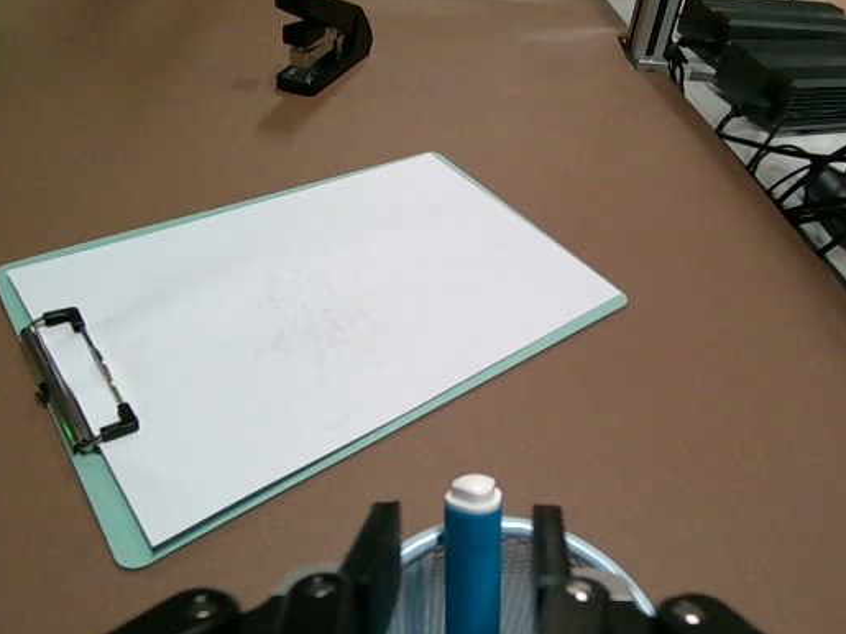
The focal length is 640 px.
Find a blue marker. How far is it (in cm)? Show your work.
Location: (472, 588)
Endpoints: (445, 588), (500, 588)
Apparent span = 500 − 445 = 55 px
Actual span ≈ 1.4 cm
Depth = focal length × actual span ÷ apparent span = 640 × 1.4 ÷ 55 = 16.3 cm
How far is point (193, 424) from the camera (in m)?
0.30
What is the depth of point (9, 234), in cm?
38.3
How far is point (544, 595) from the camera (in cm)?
11.7
